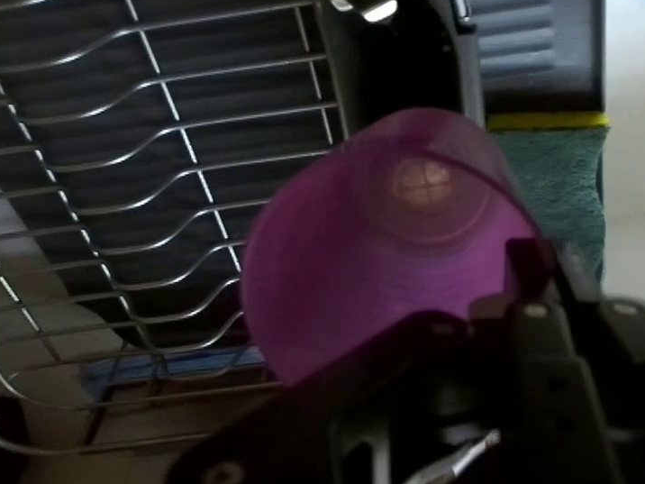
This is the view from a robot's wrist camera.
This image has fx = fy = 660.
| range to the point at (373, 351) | 0.114 m |
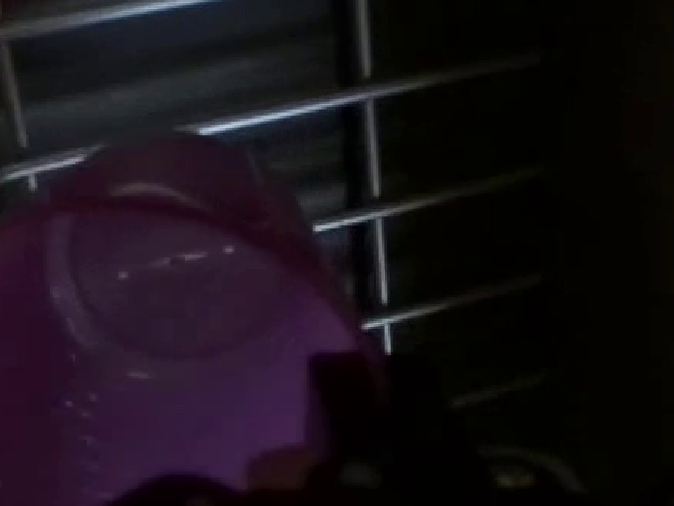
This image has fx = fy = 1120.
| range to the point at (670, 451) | 0.261 m |
